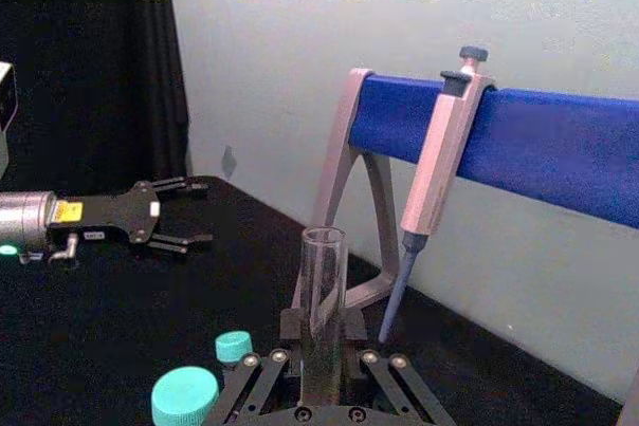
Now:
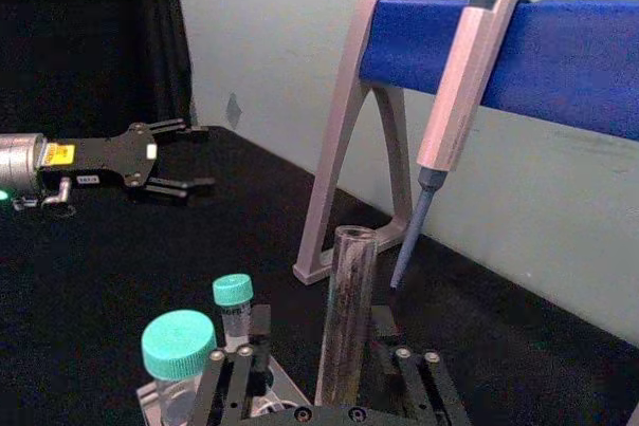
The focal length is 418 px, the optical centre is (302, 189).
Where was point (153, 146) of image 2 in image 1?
[157, 203]
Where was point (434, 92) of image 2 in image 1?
[415, 163]
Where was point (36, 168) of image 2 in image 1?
[46, 225]
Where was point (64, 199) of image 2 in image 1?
[71, 254]
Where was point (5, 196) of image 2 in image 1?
[15, 251]
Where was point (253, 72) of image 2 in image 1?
[248, 127]
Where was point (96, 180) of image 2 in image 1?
[102, 236]
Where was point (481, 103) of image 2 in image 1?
[457, 175]
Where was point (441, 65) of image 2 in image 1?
[421, 140]
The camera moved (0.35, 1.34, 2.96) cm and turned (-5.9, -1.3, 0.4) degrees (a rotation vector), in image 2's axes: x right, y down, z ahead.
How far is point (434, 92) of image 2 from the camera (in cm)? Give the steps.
Same point in image 1: (415, 163)
Lens distortion: small
Without the rotation = (415, 163) rotated by (5.9, 1.3, -0.4) degrees = (426, 118)
Shift in y = 118 - 92 = 26 px
Pixels from centre = 118 - 189 = -71 px
Depth = (focal length * move down - pixels from centre * move ahead) / shift = (418 * 1.34 - (-71) * 2.96) / 26 = (560.12 - (-210.16)) / 26 = 770.28 / 26 = 29.6 cm
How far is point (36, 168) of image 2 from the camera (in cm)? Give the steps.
Same point in image 1: (46, 225)
Lens distortion: small
Without the rotation = (46, 225) rotated by (5.9, 1.3, -0.4) degrees = (60, 183)
Shift in x = 60 - 36 = 24 px
Pixels from centre = 60 - 302 = -242 px
Depth = (focal length * move right - pixels from centre * move ahead) / shift = (418 * 0.35 - (-242) * 2.96) / 24 = (146.3 - (-716.32)) / 24 = 862.62 / 24 = 35.9 cm
